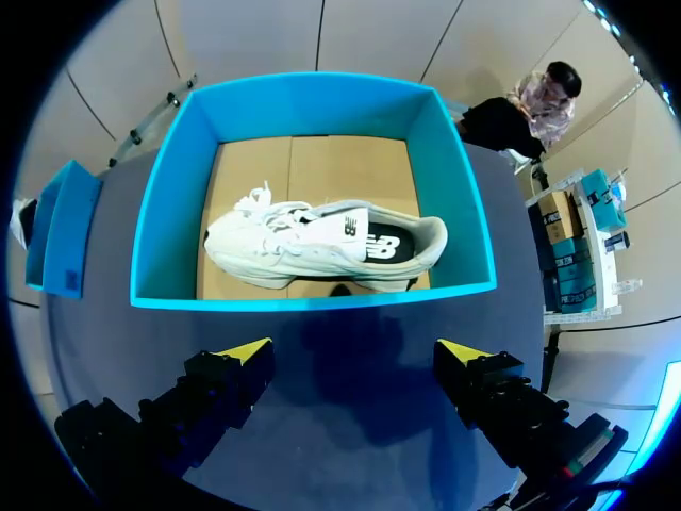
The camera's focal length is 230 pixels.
The extra depth of the spot at pixel (182, 168) over the spot at pixel (507, 363) is 15.2 cm.
From the lens, the spot at pixel (273, 430) is about 24.9 cm away.
With the spot at pixel (200, 153) set to zero depth, the spot at pixel (534, 363) sits at 8.4 cm.
